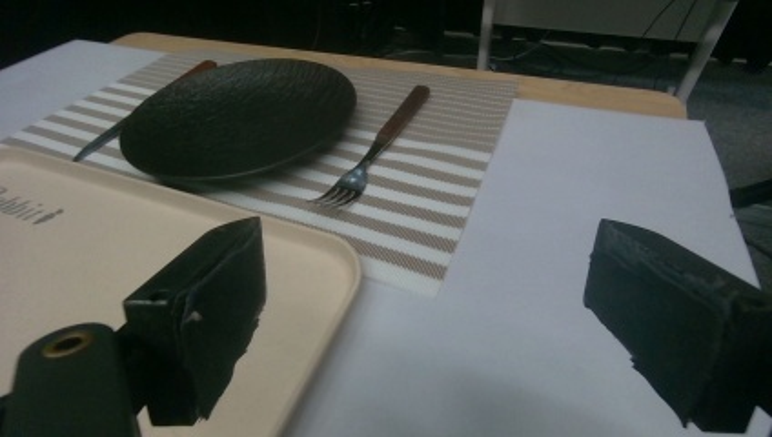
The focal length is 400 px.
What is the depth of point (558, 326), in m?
0.21
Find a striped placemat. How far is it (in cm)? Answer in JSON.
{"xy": [403, 223], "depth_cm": 27.5}
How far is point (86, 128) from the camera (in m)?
0.39
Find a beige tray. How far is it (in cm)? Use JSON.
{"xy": [79, 257], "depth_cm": 26.6}
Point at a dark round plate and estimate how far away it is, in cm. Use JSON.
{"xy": [253, 113], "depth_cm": 37.9}
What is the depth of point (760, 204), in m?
1.10
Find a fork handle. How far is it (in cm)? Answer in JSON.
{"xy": [416, 97], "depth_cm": 38.4}
